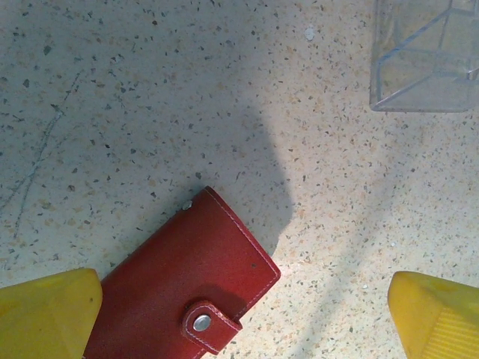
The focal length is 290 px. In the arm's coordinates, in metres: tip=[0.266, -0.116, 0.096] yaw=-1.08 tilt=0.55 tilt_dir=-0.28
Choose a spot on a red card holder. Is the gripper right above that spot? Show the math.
Red card holder: pixel (177, 298)
Where the gripper would land: (194, 232)
Error right in the image ≈ -0.011 m
Error up in the image ≈ -0.035 m
Image right, in the arm's axes = (cos(yaw), sin(yaw)) = (cos(-1.08), sin(-1.08)) = (0.471, -0.882)
Image up, in the arm's axes = (-sin(yaw), cos(yaw)) = (0.882, 0.471)
Move = error right × image right + error up × image up = -0.011 × (0.471, -0.882) + (-0.035) × (0.882, 0.471) = (-0.036, -0.007) m
Goal = tip + move = (0.266, -0.116) + (-0.036, -0.007) = (0.230, -0.123) m
Length of the move = √((-0.036)² + (-0.007)²) = 0.037 m
Lined up (within 0.02 m)? 0.037 ≥ 0.02, so no
